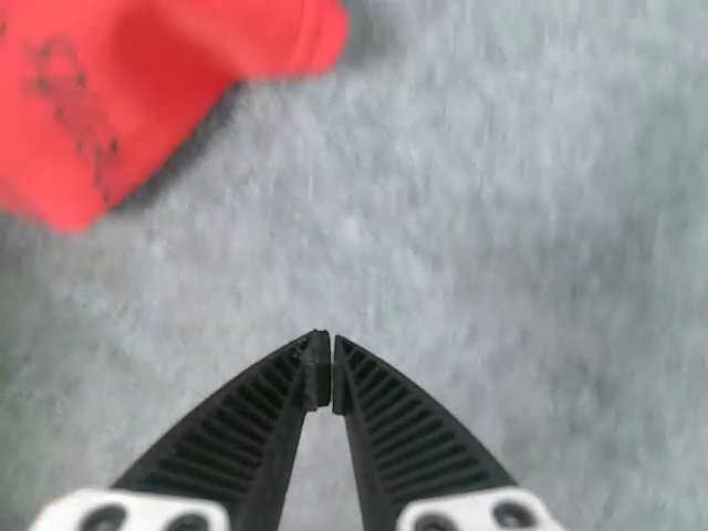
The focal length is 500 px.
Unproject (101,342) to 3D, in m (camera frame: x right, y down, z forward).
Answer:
(-0.116, 0.034, 0.221)

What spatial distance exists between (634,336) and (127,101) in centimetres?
23.4

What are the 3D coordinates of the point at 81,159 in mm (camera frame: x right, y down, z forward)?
(-97, -37, 172)

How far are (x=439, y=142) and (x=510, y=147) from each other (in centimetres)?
2.9

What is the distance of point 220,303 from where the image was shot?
8.61 inches

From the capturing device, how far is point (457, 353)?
233mm

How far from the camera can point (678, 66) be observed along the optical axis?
0.199 m

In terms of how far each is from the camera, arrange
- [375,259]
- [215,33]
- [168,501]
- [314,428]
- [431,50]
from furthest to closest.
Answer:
[314,428] > [375,259] > [431,50] > [215,33] > [168,501]

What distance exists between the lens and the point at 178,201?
0.669 ft

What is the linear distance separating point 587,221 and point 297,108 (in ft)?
0.433

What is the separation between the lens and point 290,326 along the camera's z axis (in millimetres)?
224

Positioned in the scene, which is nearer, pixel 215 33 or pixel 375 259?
pixel 215 33

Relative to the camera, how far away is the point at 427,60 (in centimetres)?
19.3

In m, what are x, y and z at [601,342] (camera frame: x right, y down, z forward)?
(0.111, 0.036, 0.236)

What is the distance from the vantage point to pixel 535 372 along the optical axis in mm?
239

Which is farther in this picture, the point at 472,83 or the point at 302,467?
the point at 302,467

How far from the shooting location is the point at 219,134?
0.646ft

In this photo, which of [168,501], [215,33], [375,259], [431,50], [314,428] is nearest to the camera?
[168,501]

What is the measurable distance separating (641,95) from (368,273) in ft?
0.433

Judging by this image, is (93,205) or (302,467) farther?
(302,467)

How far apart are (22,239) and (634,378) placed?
28.1 cm

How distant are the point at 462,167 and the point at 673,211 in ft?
0.313

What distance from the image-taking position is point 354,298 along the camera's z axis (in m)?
0.222
